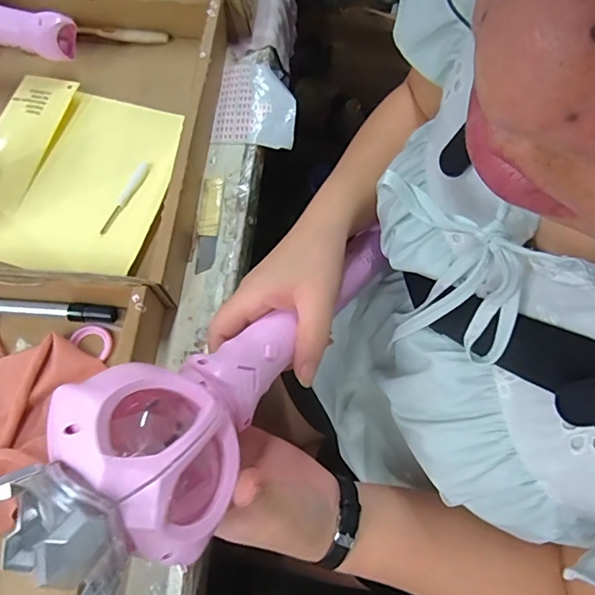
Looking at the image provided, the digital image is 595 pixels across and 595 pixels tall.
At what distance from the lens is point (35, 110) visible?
19.89 inches

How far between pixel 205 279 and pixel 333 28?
65.9 cm

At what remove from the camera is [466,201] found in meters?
0.26

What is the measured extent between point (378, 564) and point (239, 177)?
36.3cm

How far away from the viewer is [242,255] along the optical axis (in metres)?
0.46

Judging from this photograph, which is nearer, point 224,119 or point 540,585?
point 540,585

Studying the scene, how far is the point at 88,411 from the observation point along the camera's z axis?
0.707 feet

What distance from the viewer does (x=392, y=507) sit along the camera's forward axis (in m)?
0.33

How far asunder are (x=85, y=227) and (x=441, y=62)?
35.3cm

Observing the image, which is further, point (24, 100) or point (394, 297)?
point (24, 100)

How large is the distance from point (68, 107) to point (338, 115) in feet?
2.10

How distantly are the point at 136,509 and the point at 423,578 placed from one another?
20.7 centimetres

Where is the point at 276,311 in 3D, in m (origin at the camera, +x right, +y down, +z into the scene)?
(-0.014, 0.009, 0.321)

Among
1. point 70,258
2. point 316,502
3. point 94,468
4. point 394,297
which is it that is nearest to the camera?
point 94,468

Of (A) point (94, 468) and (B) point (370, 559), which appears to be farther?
(B) point (370, 559)

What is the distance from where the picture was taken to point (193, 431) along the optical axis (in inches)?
8.87

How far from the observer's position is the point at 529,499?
0.25 meters

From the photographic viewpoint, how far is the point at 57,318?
0.42 m

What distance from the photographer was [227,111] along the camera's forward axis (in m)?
0.52

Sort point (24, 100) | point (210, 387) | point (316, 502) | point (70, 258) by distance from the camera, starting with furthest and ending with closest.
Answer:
point (24, 100) > point (70, 258) > point (316, 502) > point (210, 387)

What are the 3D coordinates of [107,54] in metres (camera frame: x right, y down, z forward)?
(-0.219, -0.280, 0.540)

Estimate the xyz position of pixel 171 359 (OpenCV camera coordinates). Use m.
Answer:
(-0.109, 0.054, 0.416)

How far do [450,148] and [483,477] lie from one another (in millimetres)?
182
